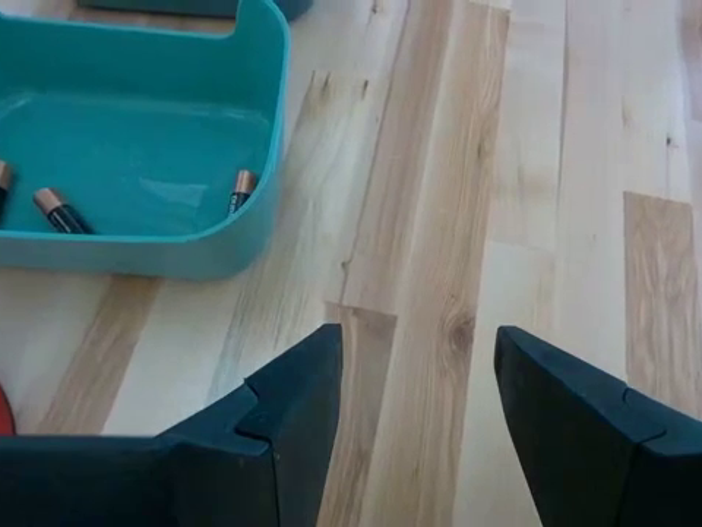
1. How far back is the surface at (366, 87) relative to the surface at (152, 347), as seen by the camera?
0.073 m
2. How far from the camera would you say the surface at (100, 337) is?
0.252 m
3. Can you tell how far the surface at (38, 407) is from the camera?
0.238 m
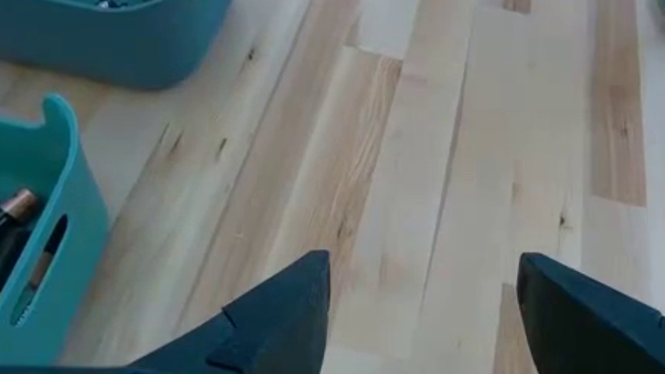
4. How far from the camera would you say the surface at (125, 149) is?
0.307 m
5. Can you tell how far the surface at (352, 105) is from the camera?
0.331 m
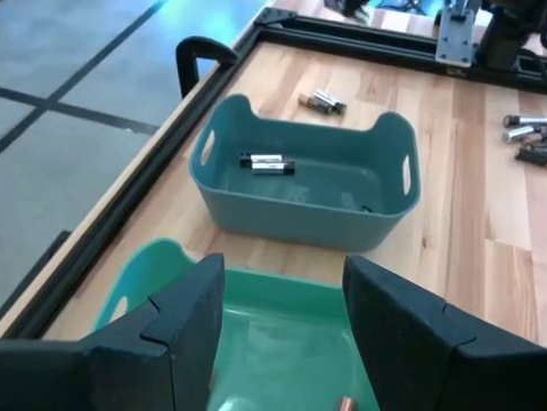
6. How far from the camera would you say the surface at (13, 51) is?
2.205 m
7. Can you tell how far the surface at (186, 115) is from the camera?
0.481 m
